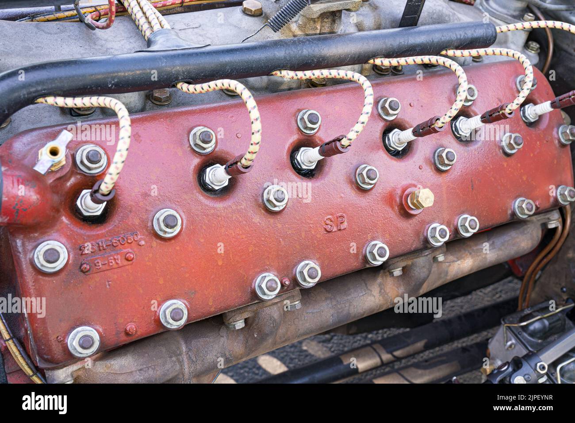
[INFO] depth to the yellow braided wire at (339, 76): 72.9 cm.
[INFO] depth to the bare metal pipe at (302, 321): 81.2 cm.
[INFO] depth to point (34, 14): 82.3 cm.
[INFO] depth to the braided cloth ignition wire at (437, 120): 75.9 cm.
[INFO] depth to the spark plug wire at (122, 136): 61.9 cm.
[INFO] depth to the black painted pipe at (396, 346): 105.4 cm.
